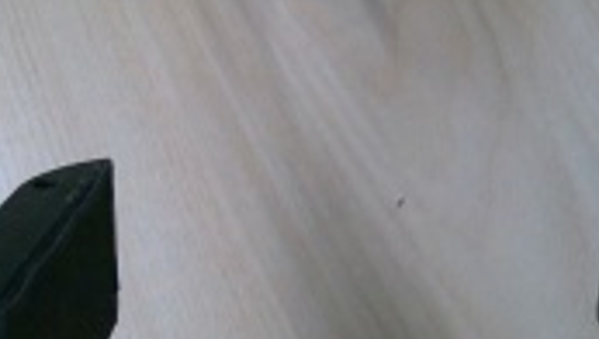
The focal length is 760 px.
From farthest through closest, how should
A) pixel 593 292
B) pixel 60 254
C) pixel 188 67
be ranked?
1. pixel 188 67
2. pixel 593 292
3. pixel 60 254

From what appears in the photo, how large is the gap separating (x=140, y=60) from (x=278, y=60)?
34 mm

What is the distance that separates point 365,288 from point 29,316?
98 mm

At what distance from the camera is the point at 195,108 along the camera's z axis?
0.175 m

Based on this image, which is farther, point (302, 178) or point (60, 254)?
point (302, 178)

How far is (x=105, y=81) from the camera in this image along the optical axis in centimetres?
17.9

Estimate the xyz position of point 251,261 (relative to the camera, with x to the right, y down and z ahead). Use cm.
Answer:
(-1.1, 2.0, 16.5)

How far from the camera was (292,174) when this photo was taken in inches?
6.65

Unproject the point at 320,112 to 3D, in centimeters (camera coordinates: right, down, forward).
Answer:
(0.5, -1.3, 17.2)

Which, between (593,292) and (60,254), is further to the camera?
(593,292)

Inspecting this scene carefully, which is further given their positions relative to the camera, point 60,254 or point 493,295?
point 493,295

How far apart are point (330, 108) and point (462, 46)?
34 millimetres

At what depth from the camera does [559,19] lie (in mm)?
174

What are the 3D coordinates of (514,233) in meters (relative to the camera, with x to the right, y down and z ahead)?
(0.046, 0.014, 0.162)

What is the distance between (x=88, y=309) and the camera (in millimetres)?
87

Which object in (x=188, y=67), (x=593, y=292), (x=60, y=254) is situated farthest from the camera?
(x=188, y=67)

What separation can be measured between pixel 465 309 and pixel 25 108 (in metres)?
0.111

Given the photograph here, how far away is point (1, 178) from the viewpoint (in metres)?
0.175

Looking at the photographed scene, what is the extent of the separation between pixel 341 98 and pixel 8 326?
0.116 meters

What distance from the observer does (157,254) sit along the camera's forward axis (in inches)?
6.56

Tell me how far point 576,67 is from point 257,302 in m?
0.089

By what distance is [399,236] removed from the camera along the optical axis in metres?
0.163

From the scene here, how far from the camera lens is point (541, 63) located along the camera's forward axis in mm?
172
